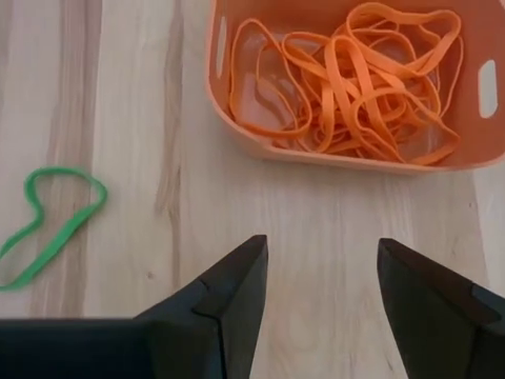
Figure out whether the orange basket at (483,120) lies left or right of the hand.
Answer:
right
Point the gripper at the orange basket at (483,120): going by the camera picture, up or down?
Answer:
up
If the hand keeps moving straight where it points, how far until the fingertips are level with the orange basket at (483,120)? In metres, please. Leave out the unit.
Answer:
0.095
